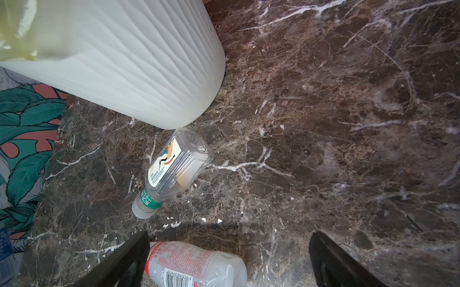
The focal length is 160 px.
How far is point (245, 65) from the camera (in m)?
0.294
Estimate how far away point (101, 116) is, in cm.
46.4
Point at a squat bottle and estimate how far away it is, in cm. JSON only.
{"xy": [174, 168], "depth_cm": 22.4}
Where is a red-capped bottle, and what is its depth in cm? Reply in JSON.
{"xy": [196, 265], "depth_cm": 18.7}
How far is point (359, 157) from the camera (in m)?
0.193
